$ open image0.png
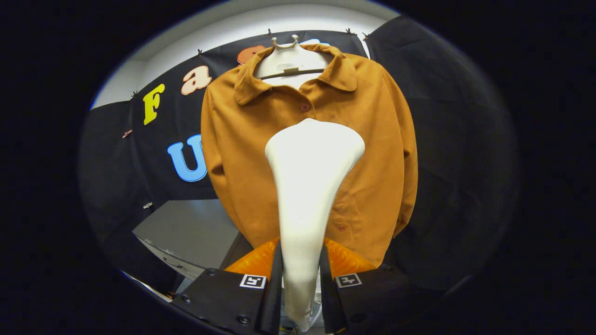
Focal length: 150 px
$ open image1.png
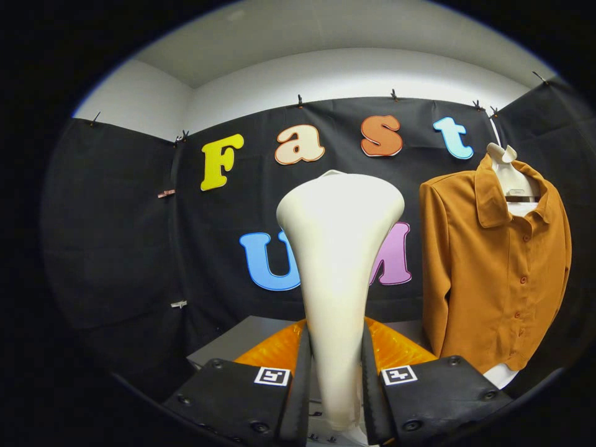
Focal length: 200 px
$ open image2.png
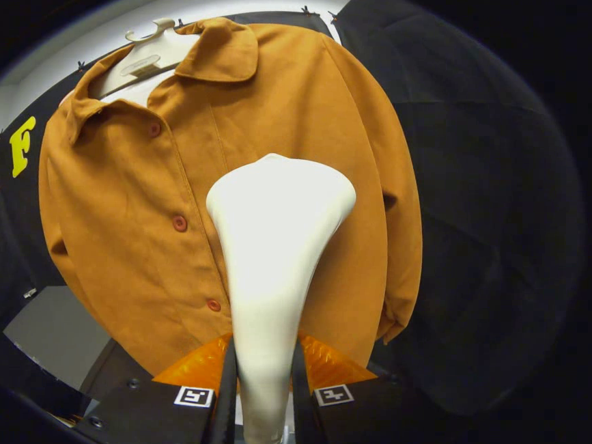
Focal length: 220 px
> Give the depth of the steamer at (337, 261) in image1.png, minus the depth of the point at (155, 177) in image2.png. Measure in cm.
-5.2 cm.
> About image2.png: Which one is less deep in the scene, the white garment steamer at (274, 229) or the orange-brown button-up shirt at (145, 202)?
The white garment steamer.
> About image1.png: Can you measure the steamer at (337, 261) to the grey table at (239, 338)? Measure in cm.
About 52.4 cm.
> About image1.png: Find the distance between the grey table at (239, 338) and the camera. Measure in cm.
About 46.4 cm.
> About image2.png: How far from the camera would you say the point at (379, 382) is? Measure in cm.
About 6.2 cm.
